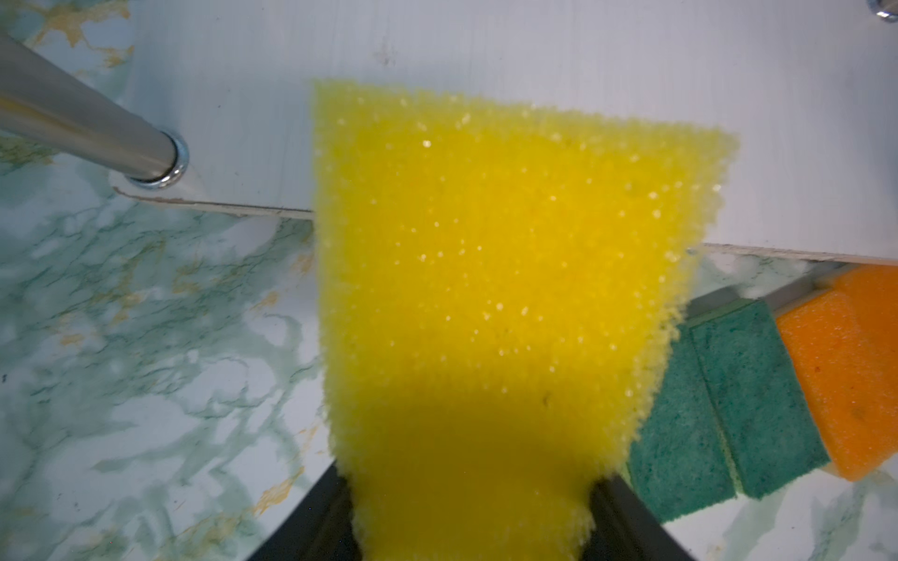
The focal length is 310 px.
Query: In this image, how far are the gripper's fingertips from the green sponge seen at x=759, y=402? Report lengths in inches. Reply in plain English.
Result: Distance is 9.9 inches.
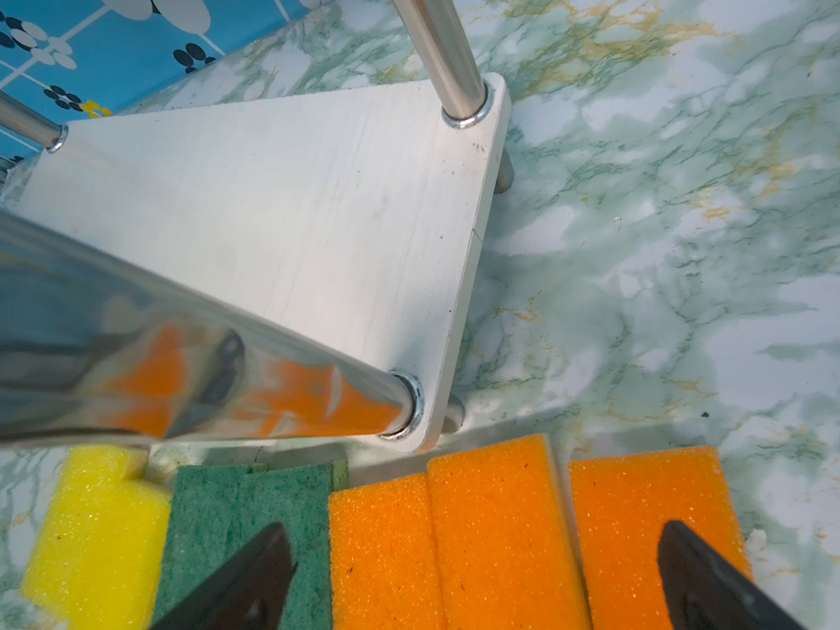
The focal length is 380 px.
Query: In this image, how far are the gripper's fingertips from the orange sponge seen at x=512, y=583? Report lengths in inches. Reply in plain English.
Result: Distance is 4.5 inches.
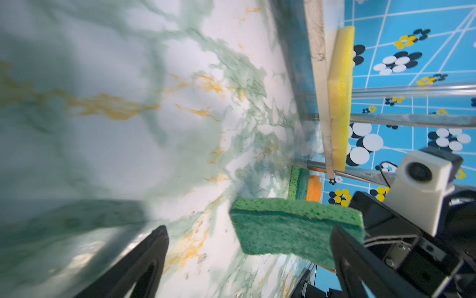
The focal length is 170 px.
Query: In this image, how far are the gripper's fingertips from the green sponge seen at x=278, y=226? Report lengths in inches. Reply in plain English.
Result: Distance is 3.0 inches.
